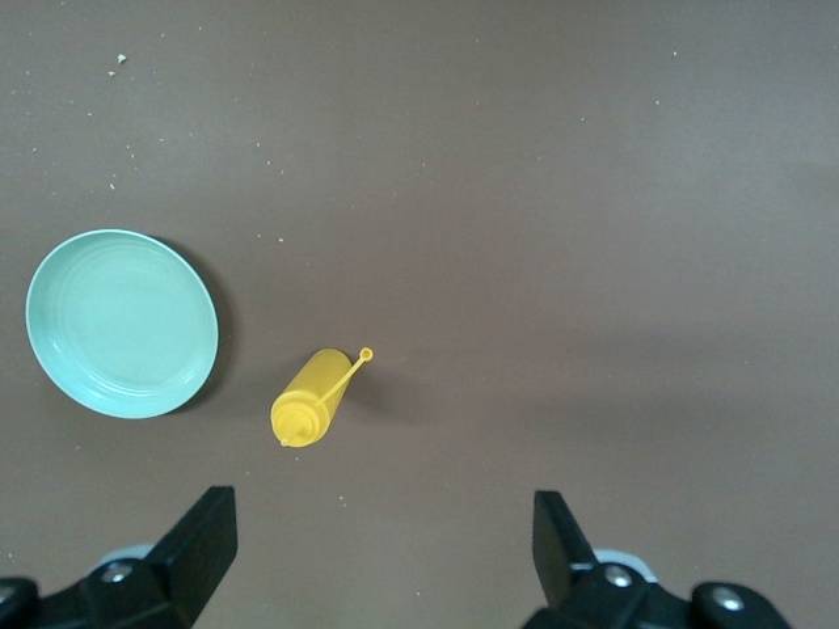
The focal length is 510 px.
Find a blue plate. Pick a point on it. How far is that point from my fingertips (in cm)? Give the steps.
Where the fingertips would meet: pixel (389, 501), depth ≈ 16.4 cm
Blue plate: pixel (121, 315), depth ≈ 53.4 cm
Forward = object depth - fingertip depth = 53.4 - 16.4 = 37.0 cm
Right of the fingertips ≈ -30.9 cm
Down from the fingertips ≈ -6.1 cm
Distance = √(forward² + right² + down²) = √(37.0² + (-30.9)² + (-6.1)²) = 48.6 cm
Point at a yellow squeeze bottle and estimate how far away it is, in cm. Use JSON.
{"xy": [304, 409], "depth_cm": 39.3}
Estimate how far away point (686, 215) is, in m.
0.51
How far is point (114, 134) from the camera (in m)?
0.50
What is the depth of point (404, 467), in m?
0.56
